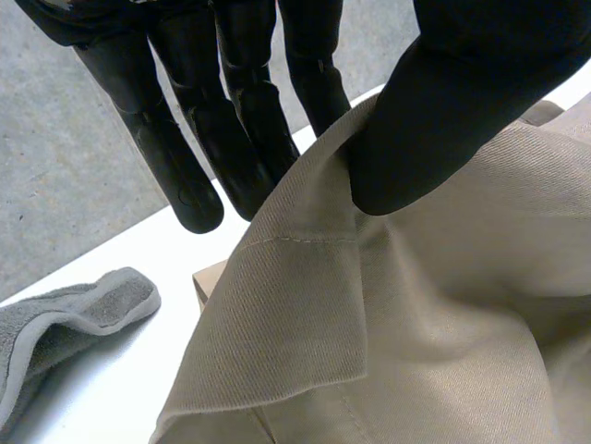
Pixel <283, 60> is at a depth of 773 millimetres.
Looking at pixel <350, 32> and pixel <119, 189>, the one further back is pixel <350, 32>.
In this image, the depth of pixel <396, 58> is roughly 976 millimetres.
